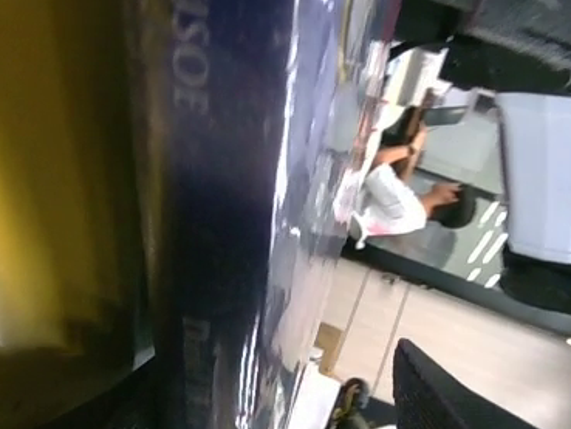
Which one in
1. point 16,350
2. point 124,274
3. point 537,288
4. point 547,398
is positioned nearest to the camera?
point 16,350

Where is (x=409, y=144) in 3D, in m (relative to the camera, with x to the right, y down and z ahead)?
(0.617, -0.342, 3.065)

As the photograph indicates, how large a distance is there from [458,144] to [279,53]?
3567 mm

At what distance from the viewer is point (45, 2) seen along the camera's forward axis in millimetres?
65

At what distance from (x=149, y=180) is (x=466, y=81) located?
0.254 m

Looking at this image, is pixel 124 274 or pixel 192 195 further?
pixel 124 274

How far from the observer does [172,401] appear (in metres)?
0.099

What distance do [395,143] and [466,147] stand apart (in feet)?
1.899

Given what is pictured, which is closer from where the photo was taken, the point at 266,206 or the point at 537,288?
the point at 266,206

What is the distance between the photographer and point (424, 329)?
387.9cm

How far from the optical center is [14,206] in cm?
6.9

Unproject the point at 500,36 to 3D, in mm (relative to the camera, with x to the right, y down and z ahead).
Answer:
(49, -41, 142)

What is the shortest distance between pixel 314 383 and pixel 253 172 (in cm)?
90.3

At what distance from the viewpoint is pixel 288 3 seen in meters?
0.057

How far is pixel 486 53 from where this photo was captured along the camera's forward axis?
0.897 feet

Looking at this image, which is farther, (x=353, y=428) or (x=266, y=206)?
(x=353, y=428)

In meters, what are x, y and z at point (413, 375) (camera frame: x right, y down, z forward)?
(0.026, 0.032, 0.119)

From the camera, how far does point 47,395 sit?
0.094 meters

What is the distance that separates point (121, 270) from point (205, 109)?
47 millimetres

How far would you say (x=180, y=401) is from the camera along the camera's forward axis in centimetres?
9.8

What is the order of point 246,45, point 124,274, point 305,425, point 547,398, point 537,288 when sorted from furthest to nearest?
1. point 547,398
2. point 305,425
3. point 537,288
4. point 124,274
5. point 246,45

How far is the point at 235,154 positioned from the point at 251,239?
0.040 feet

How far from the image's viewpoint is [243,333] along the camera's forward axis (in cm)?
8.6
